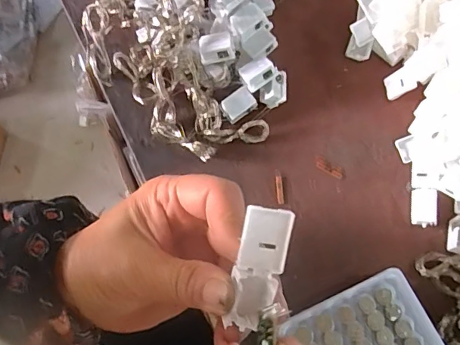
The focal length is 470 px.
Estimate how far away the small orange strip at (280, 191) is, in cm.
36.5
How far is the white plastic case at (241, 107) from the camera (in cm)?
37.4
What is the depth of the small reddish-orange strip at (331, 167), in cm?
36.7
